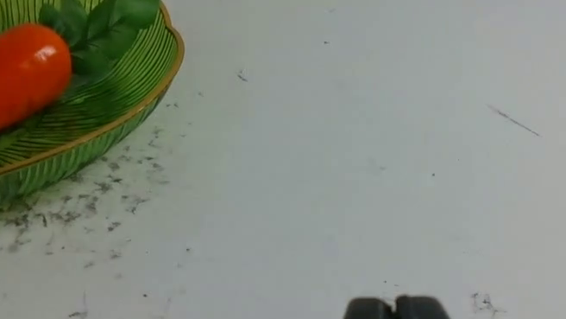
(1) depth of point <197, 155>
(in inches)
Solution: Approximately 16.0 in
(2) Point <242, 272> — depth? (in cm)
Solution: Approximately 33.8 cm
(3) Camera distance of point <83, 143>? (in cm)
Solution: Approximately 34.6 cm
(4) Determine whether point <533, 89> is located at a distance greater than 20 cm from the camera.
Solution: Yes
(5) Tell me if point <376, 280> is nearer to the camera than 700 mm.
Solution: Yes
